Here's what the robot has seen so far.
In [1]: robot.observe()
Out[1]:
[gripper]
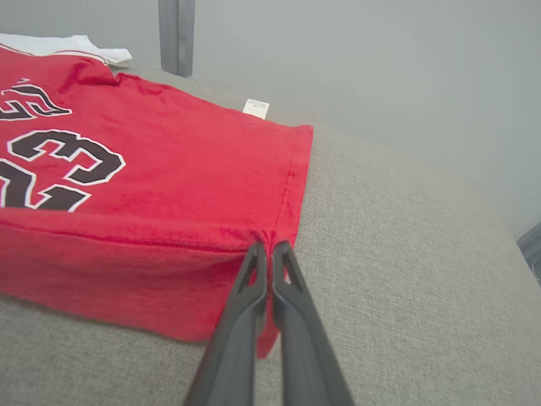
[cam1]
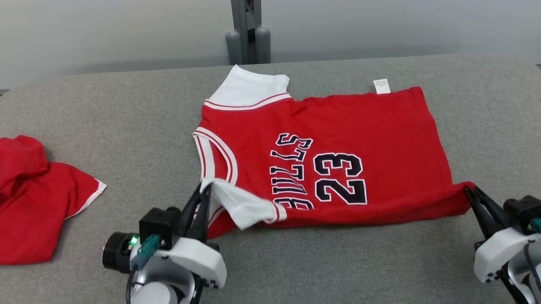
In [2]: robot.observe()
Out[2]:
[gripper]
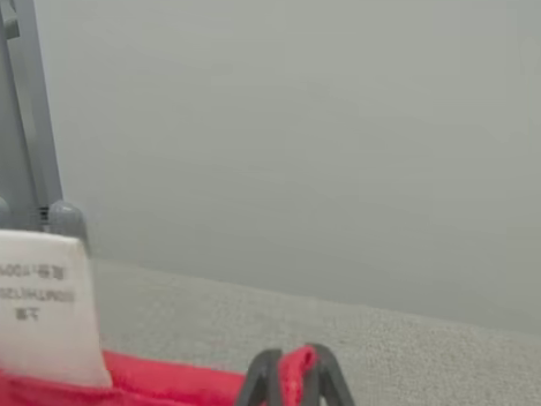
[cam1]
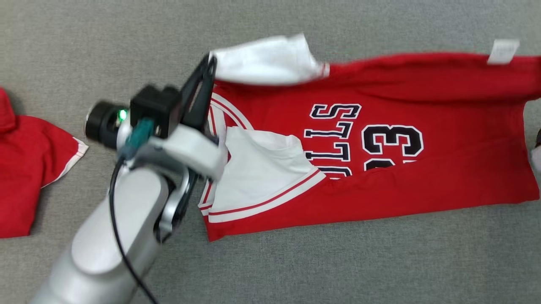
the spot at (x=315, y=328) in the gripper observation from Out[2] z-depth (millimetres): 295
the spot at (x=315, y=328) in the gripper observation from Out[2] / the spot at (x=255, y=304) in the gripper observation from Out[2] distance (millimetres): 37
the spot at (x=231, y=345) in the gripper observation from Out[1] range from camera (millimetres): 59
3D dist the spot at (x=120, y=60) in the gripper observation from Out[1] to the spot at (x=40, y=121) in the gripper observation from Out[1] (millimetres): 156
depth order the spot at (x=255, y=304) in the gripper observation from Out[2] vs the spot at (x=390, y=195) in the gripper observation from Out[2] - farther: spot at (x=390, y=195) in the gripper observation from Out[2]
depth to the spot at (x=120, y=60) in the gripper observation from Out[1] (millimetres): 333
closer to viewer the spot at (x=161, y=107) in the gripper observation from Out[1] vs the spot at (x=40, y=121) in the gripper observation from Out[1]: spot at (x=40, y=121) in the gripper observation from Out[1]
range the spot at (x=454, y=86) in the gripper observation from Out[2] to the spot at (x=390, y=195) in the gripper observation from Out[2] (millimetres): 111
